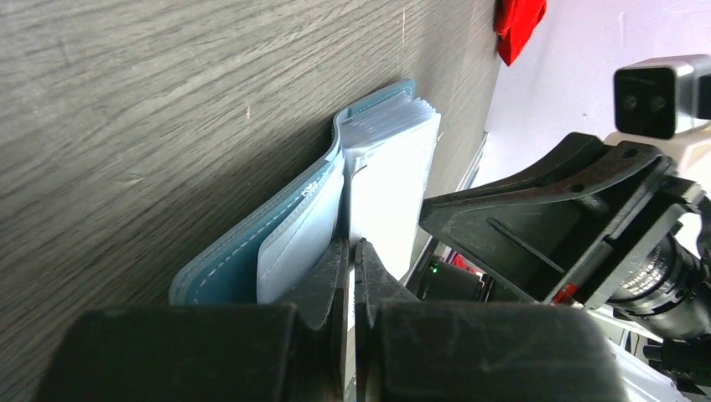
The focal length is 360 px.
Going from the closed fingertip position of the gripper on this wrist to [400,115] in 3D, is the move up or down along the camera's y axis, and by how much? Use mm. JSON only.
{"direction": "up", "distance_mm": 55}

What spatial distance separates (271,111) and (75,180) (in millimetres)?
53

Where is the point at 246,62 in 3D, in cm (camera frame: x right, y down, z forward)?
(-2.7, -3.5, 9.0)

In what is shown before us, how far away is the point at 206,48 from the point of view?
0.08 meters

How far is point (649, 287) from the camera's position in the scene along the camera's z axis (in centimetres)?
20.5

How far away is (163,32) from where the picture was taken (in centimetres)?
6.9

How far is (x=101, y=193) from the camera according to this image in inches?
2.69

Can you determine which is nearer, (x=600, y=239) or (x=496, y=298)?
(x=600, y=239)

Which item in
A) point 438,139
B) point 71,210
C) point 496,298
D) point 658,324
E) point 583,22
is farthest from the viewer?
point 583,22

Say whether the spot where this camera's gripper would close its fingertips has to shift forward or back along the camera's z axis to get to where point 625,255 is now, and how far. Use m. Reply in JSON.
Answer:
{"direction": "forward", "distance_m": 0.034}

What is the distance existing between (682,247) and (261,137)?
0.26m

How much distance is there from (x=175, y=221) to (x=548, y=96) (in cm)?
57.2

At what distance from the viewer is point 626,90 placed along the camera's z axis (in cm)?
22.0

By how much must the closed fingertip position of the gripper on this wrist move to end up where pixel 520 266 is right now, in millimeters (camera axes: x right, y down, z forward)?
(95, 18, 53)

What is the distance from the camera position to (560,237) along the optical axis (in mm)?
194

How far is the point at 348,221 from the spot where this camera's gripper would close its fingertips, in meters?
0.01

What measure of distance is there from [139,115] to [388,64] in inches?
4.79

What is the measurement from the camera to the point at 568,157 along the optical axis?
215 millimetres

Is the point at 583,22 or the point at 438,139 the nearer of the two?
the point at 438,139

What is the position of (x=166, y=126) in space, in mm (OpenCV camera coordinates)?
(-40, -16, 76)

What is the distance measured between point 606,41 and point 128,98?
562mm

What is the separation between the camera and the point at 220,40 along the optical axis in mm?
81

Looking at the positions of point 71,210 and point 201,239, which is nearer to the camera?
point 71,210

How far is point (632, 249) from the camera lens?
181 mm

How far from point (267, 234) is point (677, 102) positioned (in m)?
0.23

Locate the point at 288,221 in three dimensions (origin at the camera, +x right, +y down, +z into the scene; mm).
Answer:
(-20, 5, 106)

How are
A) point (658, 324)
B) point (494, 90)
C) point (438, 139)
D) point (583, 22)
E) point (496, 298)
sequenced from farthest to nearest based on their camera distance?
point (494, 90) → point (583, 22) → point (496, 298) → point (438, 139) → point (658, 324)
